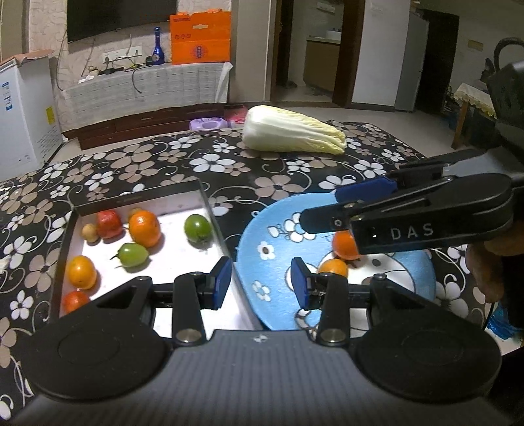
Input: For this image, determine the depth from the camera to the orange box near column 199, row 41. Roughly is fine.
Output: about 1.3 m
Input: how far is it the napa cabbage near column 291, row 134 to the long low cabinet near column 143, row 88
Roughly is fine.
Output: about 1.4 m
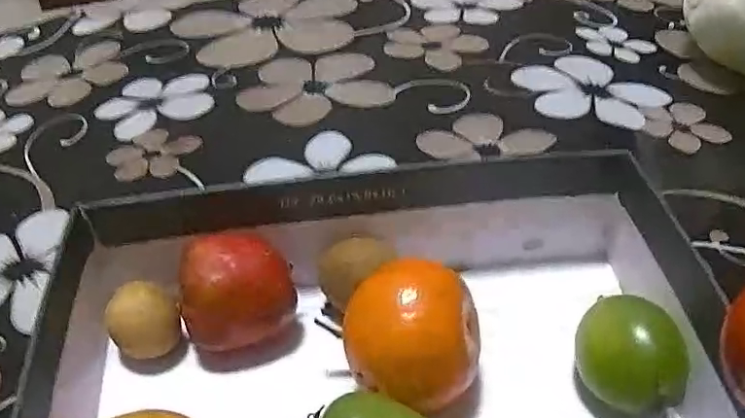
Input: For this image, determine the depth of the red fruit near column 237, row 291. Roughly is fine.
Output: about 0.2 m
